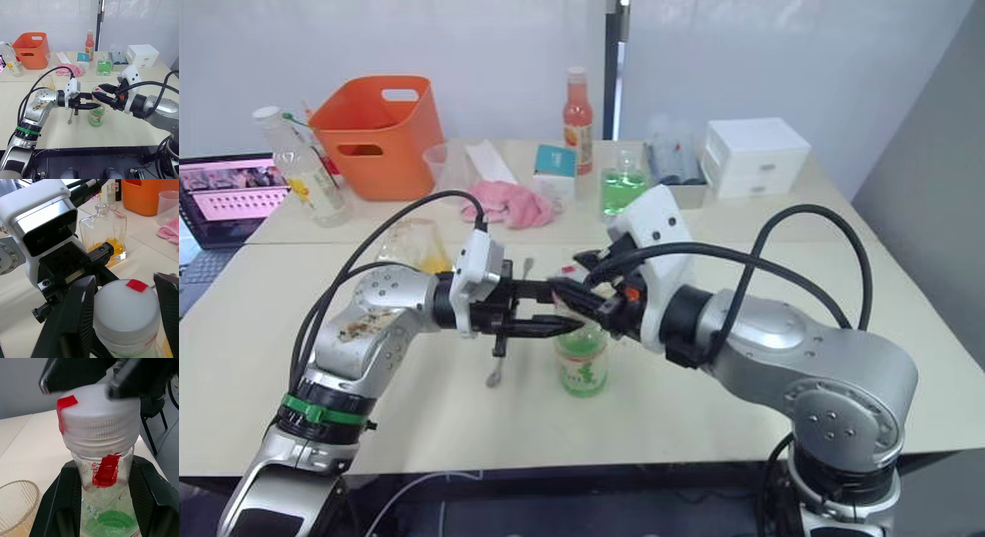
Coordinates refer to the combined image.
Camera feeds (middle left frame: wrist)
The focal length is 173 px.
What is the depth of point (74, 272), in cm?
13.5
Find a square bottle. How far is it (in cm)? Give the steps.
Location: (103, 233)
Edge pixels: (81, 235), (126, 235)
Span in the image = 126 − 81 = 45 px
Actual span ≈ 9.7 cm
Distance = focal length × actual span ÷ span in the image = 173 × 9.7 ÷ 45 = 37.3 cm
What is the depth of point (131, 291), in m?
0.10
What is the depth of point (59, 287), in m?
0.13
